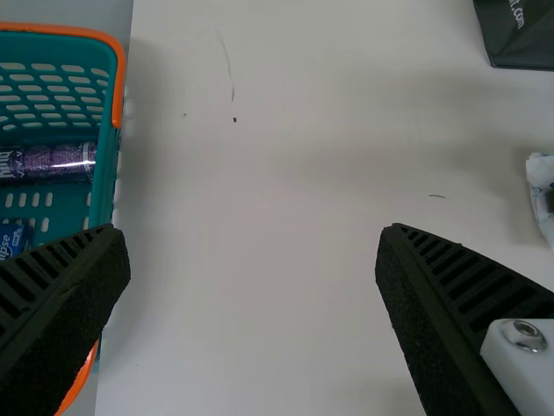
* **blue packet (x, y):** (x=11, y=240)
